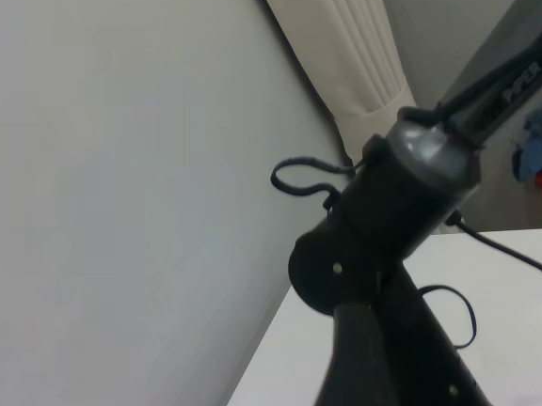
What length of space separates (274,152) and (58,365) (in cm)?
48.1

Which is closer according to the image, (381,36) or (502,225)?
(381,36)

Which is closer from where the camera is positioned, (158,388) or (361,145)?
(158,388)

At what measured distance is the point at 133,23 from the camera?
71.2cm

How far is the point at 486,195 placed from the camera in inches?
52.72

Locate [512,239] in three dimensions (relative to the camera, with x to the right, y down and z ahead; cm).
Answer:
(31.7, 4.8, 76.2)

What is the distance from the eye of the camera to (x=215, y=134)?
0.828 meters

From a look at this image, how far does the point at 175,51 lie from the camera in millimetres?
768

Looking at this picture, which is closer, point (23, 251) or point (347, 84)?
point (23, 251)

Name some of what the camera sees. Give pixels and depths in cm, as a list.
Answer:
- wall [106,222]: 66.3 cm

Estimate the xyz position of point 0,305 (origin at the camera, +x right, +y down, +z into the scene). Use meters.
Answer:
(-0.260, 0.099, 0.557)

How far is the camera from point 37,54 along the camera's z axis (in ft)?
1.981

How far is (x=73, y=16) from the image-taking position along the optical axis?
2.109ft

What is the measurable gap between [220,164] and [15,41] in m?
0.325

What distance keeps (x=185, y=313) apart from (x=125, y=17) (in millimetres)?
379

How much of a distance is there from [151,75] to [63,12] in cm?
13.2

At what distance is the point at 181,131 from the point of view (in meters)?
0.770

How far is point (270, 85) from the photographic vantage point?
0.943 metres
